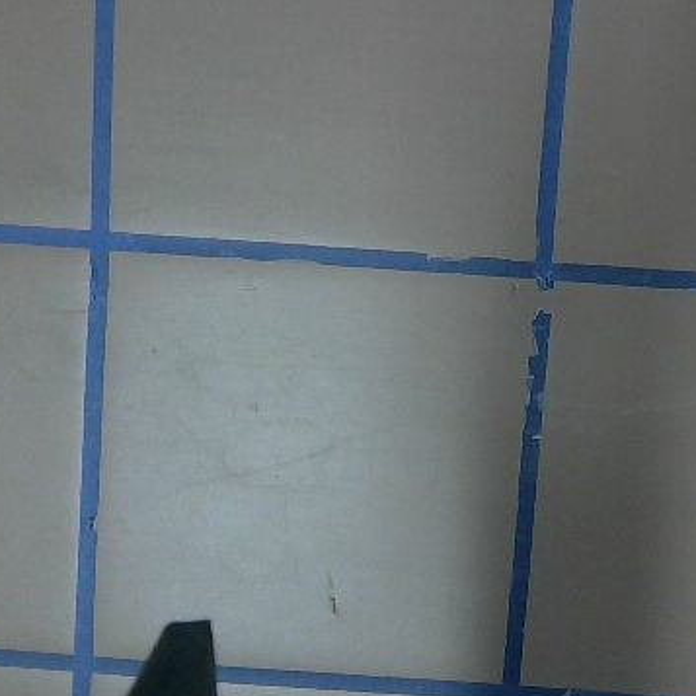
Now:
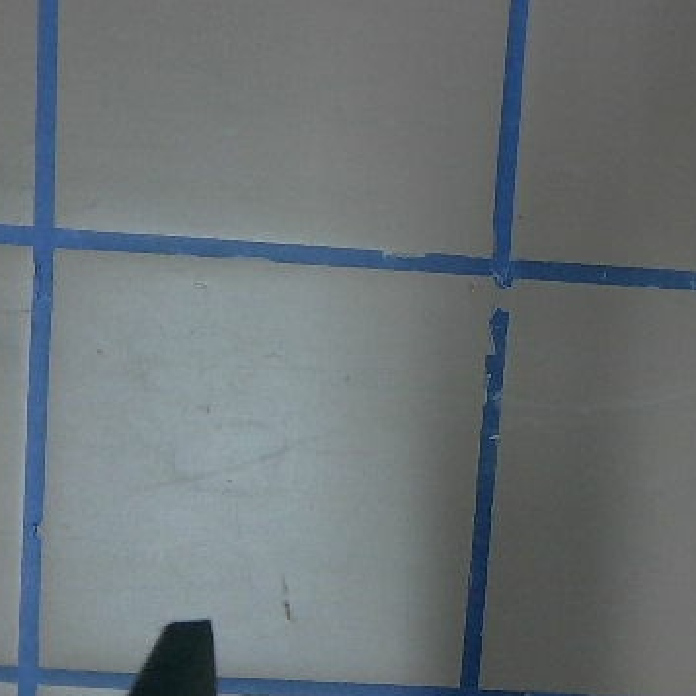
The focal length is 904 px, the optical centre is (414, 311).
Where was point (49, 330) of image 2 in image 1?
[105, 330]
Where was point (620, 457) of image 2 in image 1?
[662, 458]
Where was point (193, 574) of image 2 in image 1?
[242, 568]
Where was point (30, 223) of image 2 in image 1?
[87, 227]
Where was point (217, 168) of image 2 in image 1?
[267, 173]
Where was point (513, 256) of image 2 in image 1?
[556, 259]
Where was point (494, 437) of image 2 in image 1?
[536, 437]
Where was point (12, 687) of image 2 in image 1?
[68, 675]
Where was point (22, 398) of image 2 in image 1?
[78, 396]
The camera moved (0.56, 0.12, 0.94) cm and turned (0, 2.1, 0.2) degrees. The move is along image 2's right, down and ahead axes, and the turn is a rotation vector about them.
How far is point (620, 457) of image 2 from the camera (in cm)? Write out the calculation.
Same point in image 1: (662, 458)
Lens distortion: small
With the camera's turn undone = (662, 458) rotated by (0, -2.1, -0.2) degrees = (627, 456)
Shift in x = 627 - 620 = 7 px, too small to triangulate
Estimated depth ≈ 48.9 cm
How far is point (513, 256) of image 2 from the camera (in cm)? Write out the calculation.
Same point in image 1: (556, 259)
Lens distortion: small
With the camera's turn undone = (556, 259) rotated by (0, -2.1, -0.2) degrees = (522, 259)
Shift in x = 522 - 513 = 9 px, too small to triangulate
Estimated depth ≈ 47.6 cm
